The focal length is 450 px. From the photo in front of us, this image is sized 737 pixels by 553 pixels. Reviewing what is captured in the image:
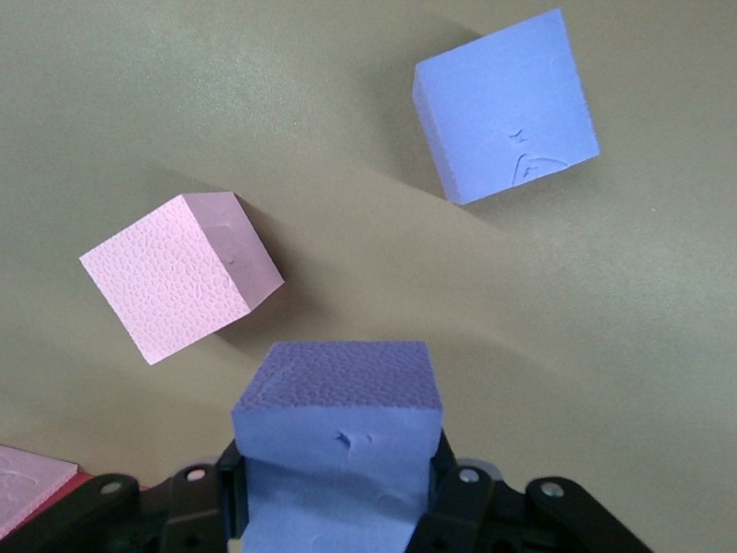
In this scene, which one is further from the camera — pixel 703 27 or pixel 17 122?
pixel 17 122

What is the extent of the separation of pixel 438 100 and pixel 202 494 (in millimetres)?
161

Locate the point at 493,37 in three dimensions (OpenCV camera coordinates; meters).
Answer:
(0.048, -0.097, 0.176)

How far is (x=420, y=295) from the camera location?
26.1 centimetres

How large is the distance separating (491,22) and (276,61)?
11.5 cm

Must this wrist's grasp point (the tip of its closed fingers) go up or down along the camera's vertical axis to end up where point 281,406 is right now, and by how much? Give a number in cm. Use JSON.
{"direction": "up", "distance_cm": 2.8}

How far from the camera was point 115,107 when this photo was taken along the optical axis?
0.824ft

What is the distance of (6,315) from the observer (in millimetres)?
282

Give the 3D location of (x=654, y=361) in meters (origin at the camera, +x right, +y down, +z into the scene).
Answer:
(0.166, 0.047, 0.260)

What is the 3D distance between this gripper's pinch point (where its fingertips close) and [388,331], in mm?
109

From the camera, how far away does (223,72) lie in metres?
0.243

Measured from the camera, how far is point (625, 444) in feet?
0.892

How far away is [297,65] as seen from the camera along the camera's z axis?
0.240 m

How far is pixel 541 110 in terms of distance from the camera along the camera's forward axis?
181 mm

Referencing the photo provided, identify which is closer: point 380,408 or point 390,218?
point 380,408

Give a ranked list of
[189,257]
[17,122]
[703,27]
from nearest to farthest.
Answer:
1. [189,257]
2. [703,27]
3. [17,122]

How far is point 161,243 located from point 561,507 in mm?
183

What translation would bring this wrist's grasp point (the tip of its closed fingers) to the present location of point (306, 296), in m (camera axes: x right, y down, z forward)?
(-0.028, -0.053, 0.101)

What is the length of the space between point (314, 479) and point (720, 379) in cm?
25.8

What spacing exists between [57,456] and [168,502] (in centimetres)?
26.7

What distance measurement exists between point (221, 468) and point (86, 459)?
0.804 feet

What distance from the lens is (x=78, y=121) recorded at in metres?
0.254

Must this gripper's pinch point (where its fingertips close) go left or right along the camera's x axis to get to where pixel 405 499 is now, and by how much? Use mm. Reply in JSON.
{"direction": "right", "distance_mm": 20}

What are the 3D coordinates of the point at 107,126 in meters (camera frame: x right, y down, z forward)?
(-0.152, -0.089, 0.254)

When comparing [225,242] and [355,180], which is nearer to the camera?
[225,242]

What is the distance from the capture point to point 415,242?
25.5 centimetres

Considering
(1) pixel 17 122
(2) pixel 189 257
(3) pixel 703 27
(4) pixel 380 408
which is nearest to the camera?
(4) pixel 380 408
